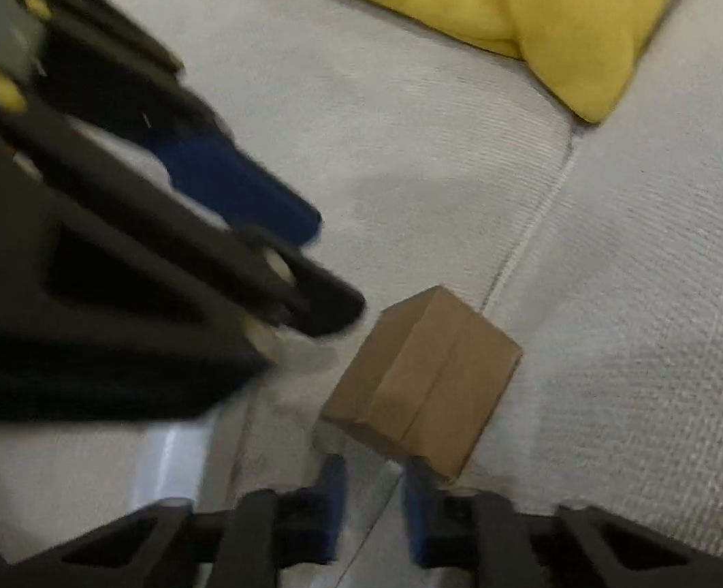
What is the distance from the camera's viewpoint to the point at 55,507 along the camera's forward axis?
208mm

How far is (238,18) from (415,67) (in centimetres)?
12.4

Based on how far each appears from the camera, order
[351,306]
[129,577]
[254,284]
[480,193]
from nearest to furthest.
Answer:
1. [129,577]
2. [254,284]
3. [351,306]
4. [480,193]

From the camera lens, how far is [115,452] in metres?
0.219

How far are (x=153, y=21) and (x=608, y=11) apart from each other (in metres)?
0.300

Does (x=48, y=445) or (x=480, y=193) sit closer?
(x=48, y=445)

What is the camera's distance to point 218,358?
3.25 inches

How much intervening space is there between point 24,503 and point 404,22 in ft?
1.182

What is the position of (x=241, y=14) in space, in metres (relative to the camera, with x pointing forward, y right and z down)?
(0.305, -0.082, -0.190)

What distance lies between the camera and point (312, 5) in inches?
12.16

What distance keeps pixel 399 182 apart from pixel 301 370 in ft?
0.368

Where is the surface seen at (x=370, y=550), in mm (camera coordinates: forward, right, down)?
(192, 3, 104)

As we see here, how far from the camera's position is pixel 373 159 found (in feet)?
0.900

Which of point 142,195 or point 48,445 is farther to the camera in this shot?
point 48,445

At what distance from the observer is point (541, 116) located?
298 millimetres

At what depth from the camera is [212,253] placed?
0.098 m

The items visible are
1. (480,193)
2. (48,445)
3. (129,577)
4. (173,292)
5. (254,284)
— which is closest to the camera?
(129,577)

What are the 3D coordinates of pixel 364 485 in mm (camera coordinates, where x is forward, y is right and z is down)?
(207, 1, 81)

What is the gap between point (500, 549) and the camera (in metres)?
0.070

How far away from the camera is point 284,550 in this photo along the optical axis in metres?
0.085

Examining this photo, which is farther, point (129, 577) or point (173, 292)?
point (173, 292)

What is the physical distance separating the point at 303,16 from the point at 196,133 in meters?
0.214

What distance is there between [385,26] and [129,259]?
292mm
